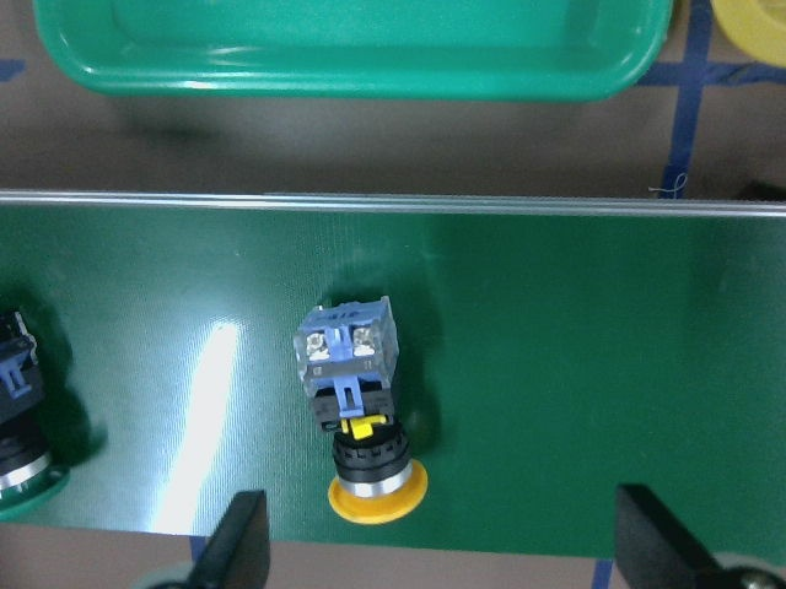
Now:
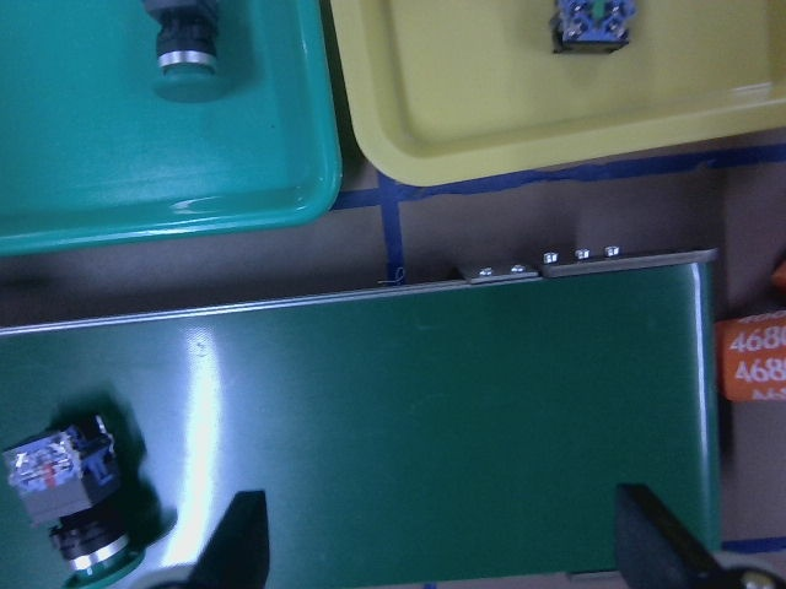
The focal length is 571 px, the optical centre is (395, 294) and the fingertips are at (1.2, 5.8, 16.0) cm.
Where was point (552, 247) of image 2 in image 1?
out of view
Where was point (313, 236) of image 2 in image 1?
[577, 118]
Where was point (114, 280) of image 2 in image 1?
[312, 145]
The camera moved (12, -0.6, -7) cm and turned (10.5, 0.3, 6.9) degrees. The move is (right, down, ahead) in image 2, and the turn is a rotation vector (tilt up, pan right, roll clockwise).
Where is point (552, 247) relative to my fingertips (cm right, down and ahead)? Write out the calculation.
In image 1: out of view, so can't triangulate
Depth ≈ 32.8 cm
Right of the camera = (x - centre x) · depth / focal length = (552 - 395) · 32.8 / 571 = 9.0 cm
Down from the camera = (y - centre y) · depth / focal length = (247 - 294) · 32.8 / 571 = -2.7 cm
Offset = (right, down, depth) - fingertips = (9.0, -2.7, 32.8) - (1.2, 5.8, 16.0) = (7.8, -8.5, 16.8) cm
Between the fingers? no
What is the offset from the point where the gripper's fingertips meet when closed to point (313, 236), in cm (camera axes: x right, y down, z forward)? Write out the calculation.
In image 1: (577, 118)
Lens distortion: small
Corrected for the turn = (577, 118) rotated by (-10.5, -0.3, -6.9) degrees = (551, 208)
Disparity in x = 551 - 313 = 238 px
Pixels from centre = 551 - 395 = 156 px
Depth = (focal length · move right - pixels from centre · move ahead) / disparity = (571 · 12 - 156 · (-7)) / 238 = (6852 - (-1092)) / 238 = 7944 / 238 = 33.4 cm
Right of the camera = (x - centre x) · depth / focal length = (313 - 395) · 33.4 / 571 = -4.8 cm
Down from the camera = (y - centre y) · depth / focal length = (236 - 294) · 33.4 / 571 = -3.4 cm
Offset = (right, down, depth) - fingertips = (-4.8, -3.4, 33.4) - (1.2, 5.8, 16.0) = (-6.0, -9.2, 17.4) cm
Between the fingers? no
